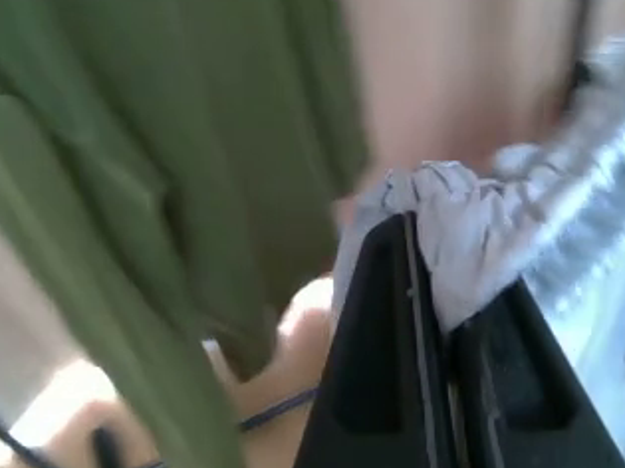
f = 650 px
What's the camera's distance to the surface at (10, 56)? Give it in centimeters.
33.8 centimeters.

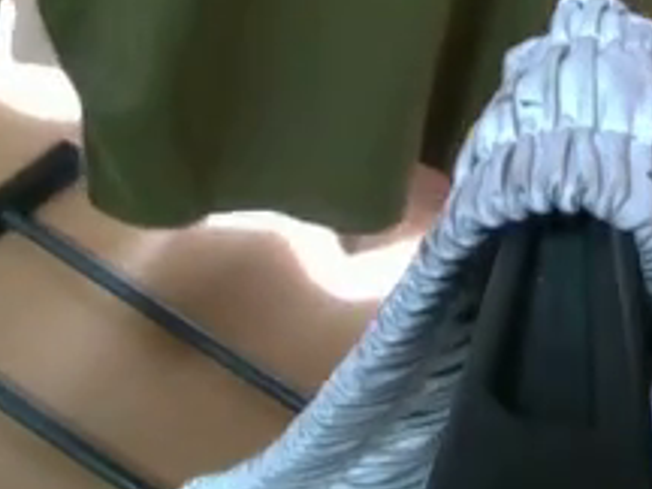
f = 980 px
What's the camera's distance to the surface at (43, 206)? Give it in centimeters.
116.5 centimeters.

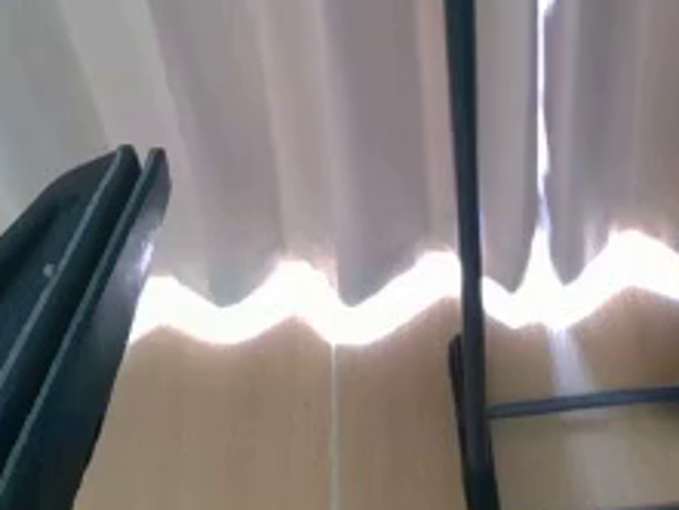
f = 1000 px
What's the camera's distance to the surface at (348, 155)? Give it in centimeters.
113.3 centimeters.

